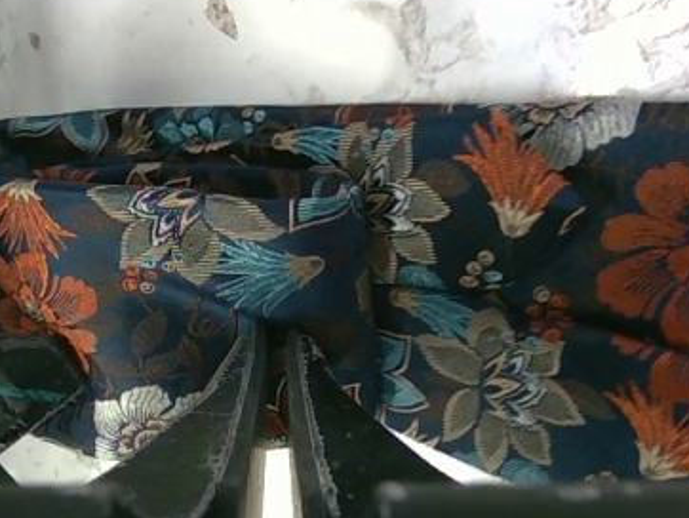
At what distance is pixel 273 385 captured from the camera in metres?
0.133

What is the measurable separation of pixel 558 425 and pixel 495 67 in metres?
0.063

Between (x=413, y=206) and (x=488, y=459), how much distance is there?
0.164 ft

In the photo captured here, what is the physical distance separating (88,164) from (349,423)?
0.099 meters

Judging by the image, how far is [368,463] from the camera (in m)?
0.085

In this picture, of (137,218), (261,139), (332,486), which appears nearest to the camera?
(332,486)

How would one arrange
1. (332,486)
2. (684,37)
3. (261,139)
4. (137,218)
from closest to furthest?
1. (332,486)
2. (684,37)
3. (137,218)
4. (261,139)

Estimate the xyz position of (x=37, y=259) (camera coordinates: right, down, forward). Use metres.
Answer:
(-0.062, 0.000, 0.145)

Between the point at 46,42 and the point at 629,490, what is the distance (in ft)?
0.674

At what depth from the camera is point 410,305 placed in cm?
14.3

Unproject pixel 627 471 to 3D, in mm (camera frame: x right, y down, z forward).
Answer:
(46, 35, 126)

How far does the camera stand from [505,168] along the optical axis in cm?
12.4

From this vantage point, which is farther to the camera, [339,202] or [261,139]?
[261,139]

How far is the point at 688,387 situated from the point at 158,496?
3.25 inches

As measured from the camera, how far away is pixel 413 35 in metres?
0.138

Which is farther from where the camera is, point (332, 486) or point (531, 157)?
point (531, 157)

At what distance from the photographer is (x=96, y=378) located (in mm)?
149

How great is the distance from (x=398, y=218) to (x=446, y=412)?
0.127 feet

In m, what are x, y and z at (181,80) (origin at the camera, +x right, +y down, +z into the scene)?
(-0.039, -0.043, 0.176)

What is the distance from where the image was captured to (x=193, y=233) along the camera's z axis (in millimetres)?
134

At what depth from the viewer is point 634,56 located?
0.119m

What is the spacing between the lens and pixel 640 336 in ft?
0.404

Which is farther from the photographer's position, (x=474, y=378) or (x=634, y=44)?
(x=474, y=378)
